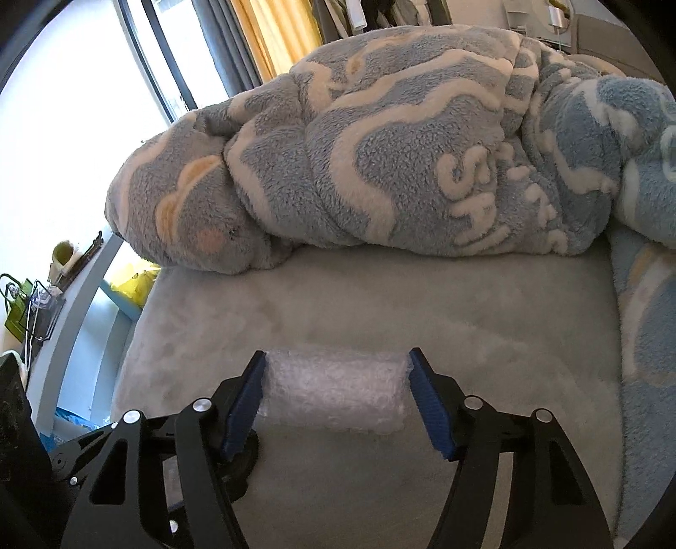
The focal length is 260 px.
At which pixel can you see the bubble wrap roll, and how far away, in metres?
(336,390), 0.114 metres

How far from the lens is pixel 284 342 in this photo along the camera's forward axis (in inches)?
7.11

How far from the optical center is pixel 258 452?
0.124m

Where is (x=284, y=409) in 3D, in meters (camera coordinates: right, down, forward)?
(-0.026, 0.061, 0.114)

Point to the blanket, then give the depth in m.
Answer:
(380, 148), 0.150 m

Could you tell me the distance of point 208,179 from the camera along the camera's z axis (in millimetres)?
174

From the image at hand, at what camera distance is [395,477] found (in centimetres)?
10.3

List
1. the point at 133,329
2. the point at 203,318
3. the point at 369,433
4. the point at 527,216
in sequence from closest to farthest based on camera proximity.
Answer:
the point at 369,433
the point at 527,216
the point at 203,318
the point at 133,329

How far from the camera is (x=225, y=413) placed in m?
0.070

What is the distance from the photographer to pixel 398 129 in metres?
0.146

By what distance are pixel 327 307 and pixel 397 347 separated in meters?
0.061

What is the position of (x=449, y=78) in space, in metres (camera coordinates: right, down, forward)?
(0.085, -0.157, 0.136)

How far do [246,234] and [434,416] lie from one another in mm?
188

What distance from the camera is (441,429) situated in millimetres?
67

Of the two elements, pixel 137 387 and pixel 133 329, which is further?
pixel 133 329

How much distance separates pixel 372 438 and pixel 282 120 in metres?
0.230

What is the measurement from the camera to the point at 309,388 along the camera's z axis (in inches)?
4.52

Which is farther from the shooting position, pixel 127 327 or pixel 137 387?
pixel 127 327
